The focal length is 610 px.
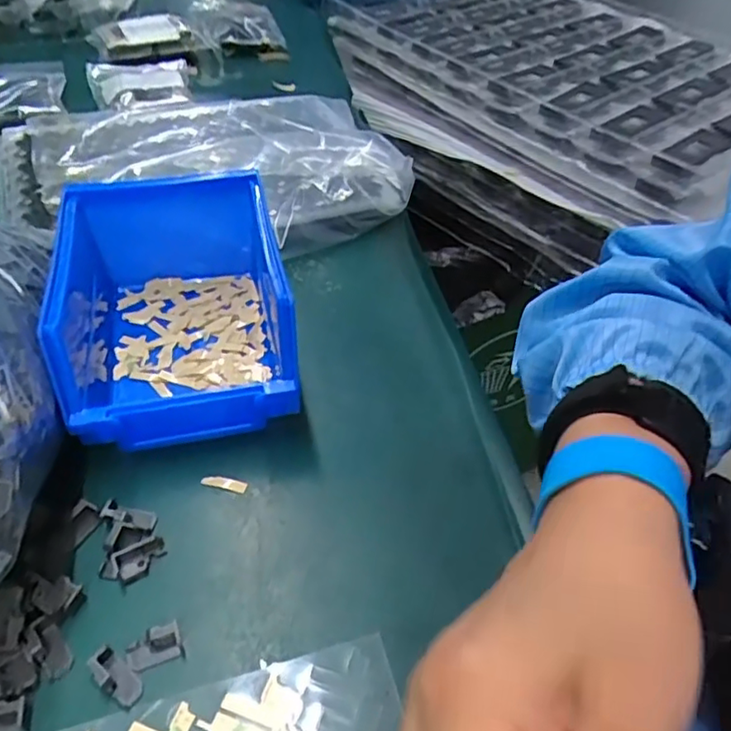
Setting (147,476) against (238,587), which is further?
(147,476)

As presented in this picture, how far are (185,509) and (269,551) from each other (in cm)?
4.5

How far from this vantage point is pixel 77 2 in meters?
0.650

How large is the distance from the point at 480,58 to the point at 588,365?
47.8 cm

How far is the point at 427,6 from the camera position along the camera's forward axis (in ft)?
2.196

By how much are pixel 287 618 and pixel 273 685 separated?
0.085 feet

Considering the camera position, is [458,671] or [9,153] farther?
[9,153]

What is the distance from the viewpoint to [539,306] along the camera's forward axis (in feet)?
1.007

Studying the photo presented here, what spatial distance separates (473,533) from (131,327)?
221 millimetres

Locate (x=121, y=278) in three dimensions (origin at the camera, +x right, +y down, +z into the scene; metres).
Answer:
(-0.146, -0.052, 0.367)

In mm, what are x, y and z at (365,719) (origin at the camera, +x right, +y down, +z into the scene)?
(0, 130, 226)

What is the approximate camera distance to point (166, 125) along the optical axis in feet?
1.607

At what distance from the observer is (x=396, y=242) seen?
16.17 inches

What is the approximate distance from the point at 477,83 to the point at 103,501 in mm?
493

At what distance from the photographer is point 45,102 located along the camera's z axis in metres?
0.484

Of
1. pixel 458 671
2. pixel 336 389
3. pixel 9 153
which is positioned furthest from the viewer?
pixel 9 153

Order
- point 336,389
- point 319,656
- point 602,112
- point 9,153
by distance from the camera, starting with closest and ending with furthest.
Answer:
point 319,656
point 336,389
point 9,153
point 602,112

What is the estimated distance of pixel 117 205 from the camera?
33.7cm

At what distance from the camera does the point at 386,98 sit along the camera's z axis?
26.26 inches

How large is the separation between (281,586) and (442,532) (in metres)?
0.076

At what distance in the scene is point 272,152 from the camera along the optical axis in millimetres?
451

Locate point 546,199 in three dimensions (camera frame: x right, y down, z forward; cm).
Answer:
(16.0, -14.7, 54.2)
